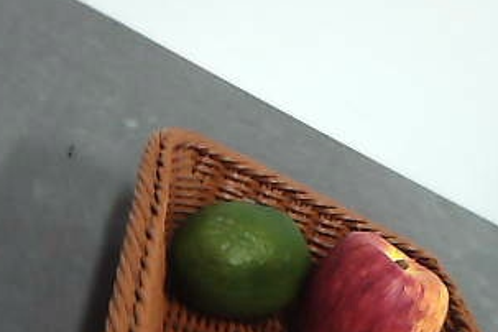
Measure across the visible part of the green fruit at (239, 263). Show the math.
True span ~ 5.6 cm
Edges: (233, 318), (247, 202)
Apparent span = sqrt((247 - 233)**2 + (318 - 202)**2) = 117 px
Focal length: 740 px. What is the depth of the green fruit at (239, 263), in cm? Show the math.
Distance = focal length * true span / apparent span = 740 * 5.6 / 117 = 35.4 cm
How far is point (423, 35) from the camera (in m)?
0.728
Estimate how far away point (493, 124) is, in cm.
78.1
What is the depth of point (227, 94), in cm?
71.4
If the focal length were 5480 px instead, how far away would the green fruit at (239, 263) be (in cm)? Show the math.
Distance = focal length * true span / apparent span = 5480 * 5.6 / 117 = 262.3 cm
